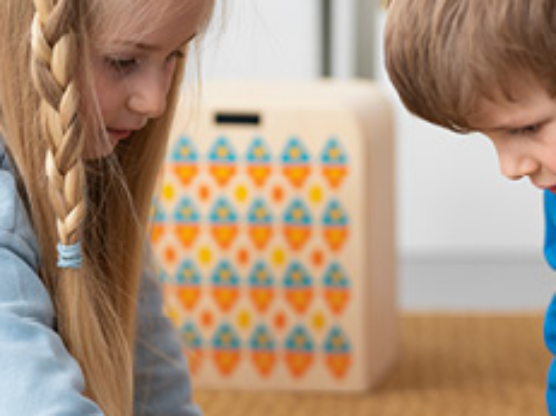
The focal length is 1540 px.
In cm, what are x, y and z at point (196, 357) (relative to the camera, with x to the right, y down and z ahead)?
(-9, 16, 164)

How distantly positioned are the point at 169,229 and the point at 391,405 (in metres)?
0.31

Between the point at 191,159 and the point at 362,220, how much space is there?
0.64 ft

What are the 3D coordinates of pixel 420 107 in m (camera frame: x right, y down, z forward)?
(0.08, -0.06, 0.84)

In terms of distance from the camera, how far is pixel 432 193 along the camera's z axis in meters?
2.12

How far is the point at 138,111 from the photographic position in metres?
0.96

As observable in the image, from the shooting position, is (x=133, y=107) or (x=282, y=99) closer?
(x=133, y=107)

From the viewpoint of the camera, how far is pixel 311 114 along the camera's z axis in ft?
5.26

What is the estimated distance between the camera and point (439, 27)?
81cm

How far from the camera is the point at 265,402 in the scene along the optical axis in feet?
5.16

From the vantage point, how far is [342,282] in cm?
161

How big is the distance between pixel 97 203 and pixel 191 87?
0.66 meters

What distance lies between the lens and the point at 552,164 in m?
0.83

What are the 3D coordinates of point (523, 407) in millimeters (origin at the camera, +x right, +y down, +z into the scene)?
(244, 199, 1516)

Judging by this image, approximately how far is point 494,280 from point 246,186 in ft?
2.09

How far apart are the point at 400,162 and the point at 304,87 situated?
17.9 inches

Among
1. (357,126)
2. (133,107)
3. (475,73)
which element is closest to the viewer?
(475,73)

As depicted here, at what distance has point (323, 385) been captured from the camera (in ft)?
5.31

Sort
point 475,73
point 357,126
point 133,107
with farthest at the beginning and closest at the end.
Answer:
point 357,126
point 133,107
point 475,73

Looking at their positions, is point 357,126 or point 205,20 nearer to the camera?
point 205,20

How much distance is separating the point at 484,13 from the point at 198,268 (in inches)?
35.2

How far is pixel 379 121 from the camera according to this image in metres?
1.65

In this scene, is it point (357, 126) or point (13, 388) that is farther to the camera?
point (357, 126)
